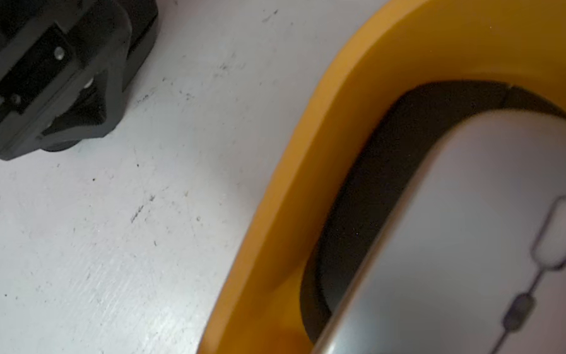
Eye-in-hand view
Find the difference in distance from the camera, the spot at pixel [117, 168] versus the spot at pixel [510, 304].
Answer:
3.5 in.
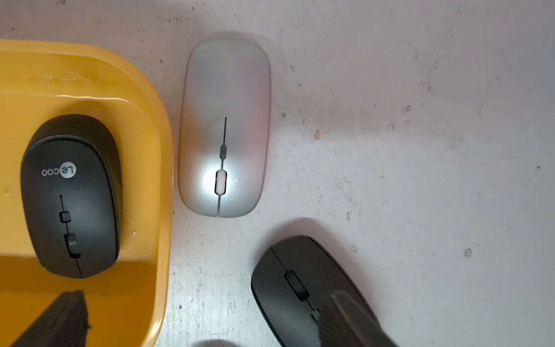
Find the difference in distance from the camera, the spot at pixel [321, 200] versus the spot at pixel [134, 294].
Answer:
1.4 in.
